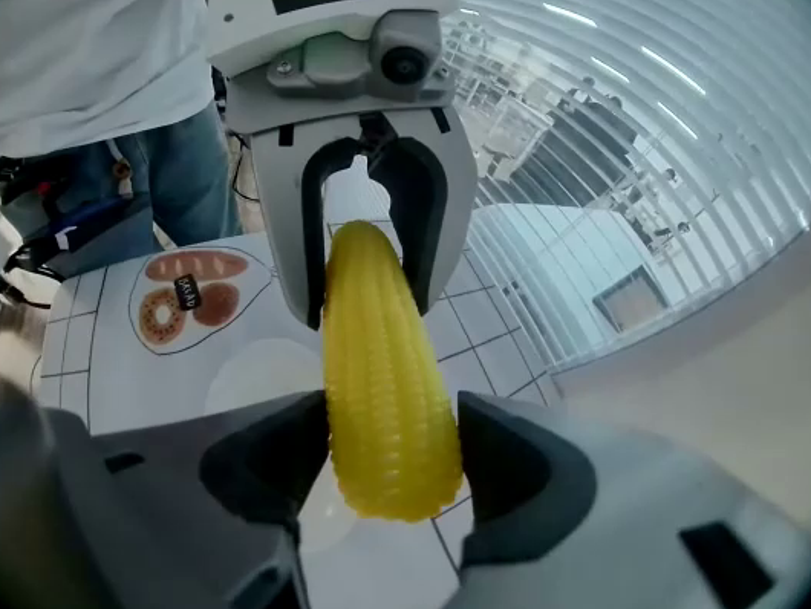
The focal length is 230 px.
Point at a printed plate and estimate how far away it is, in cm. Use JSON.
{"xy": [185, 297], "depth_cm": 19.0}
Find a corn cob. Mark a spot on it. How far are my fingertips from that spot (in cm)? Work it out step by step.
Where the fingertips would meet: pixel (379, 391), depth ≈ 10.7 cm
Corn cob: pixel (381, 369), depth ≈ 8.6 cm
Forward = object depth − fingertip depth = 8.6 − 10.7 = -2.1 cm
Right of the fingertips ≈ 0.2 cm
Down from the fingertips ≈ -2.0 cm
Total distance = √(forward² + right² + down²) = √((-2.1)² + 0.2² + (-2.0)²) = 2.9 cm
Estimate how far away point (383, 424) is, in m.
0.072
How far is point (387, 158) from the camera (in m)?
0.119
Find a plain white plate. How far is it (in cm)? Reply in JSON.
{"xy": [257, 372], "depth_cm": 17.8}
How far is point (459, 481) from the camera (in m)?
0.068
